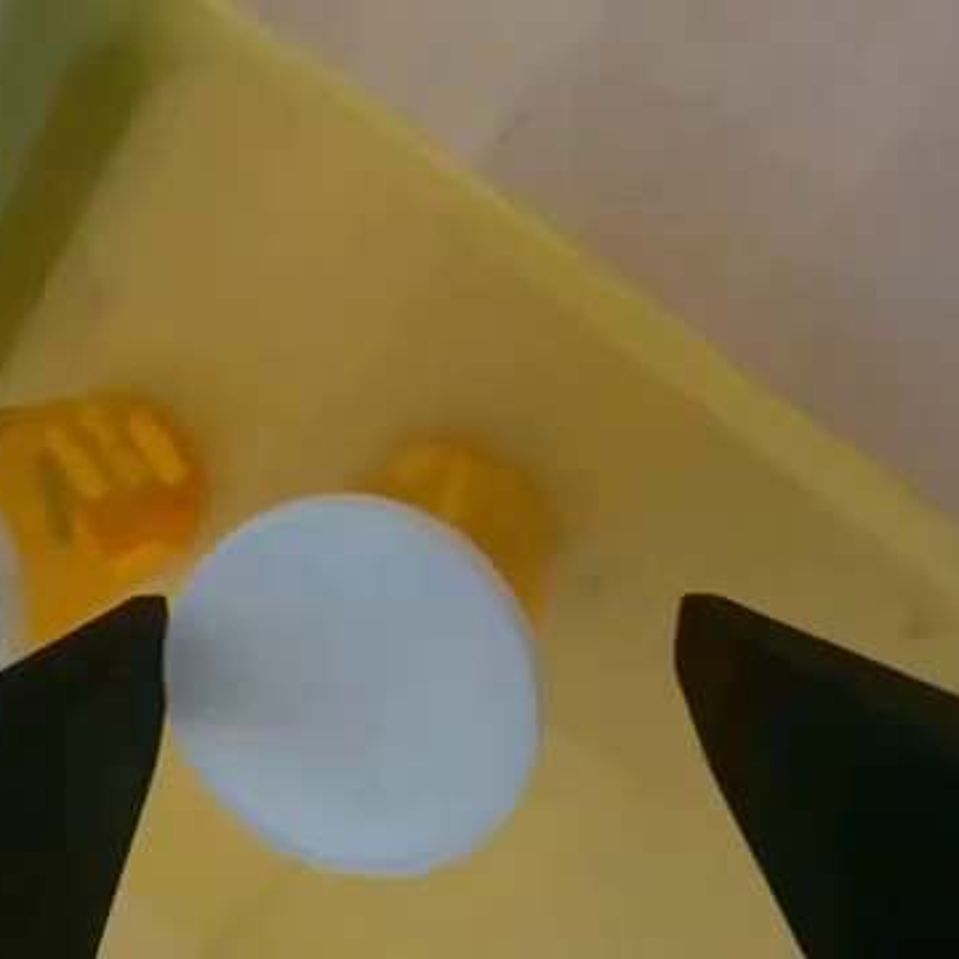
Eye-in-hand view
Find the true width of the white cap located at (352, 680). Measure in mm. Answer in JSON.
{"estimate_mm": 42}
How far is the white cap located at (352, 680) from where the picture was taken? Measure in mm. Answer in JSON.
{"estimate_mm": 94}
